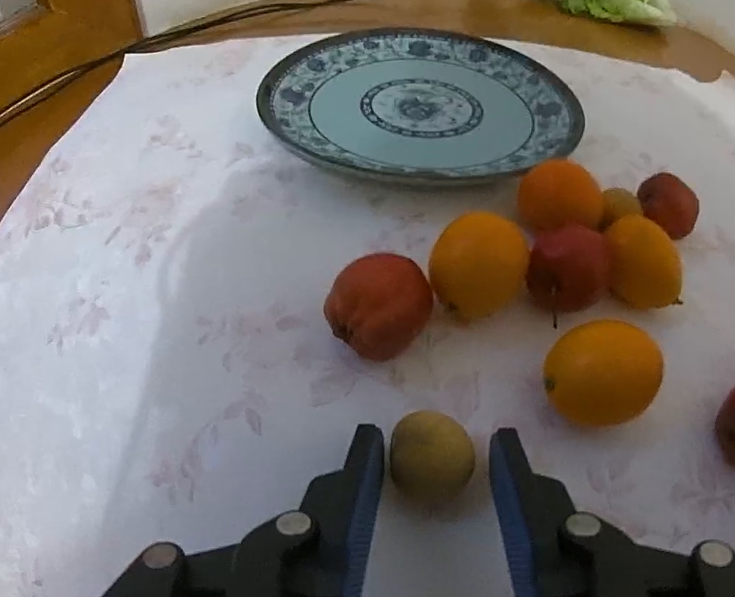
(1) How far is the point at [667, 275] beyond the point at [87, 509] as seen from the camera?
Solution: ~2.6 cm
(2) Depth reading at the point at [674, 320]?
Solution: ~15.2 cm
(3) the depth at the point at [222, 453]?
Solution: ~12.7 cm
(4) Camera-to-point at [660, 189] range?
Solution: ~16.7 cm
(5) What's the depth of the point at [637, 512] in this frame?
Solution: ~10.9 cm
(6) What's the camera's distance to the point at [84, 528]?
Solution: ~11.0 cm
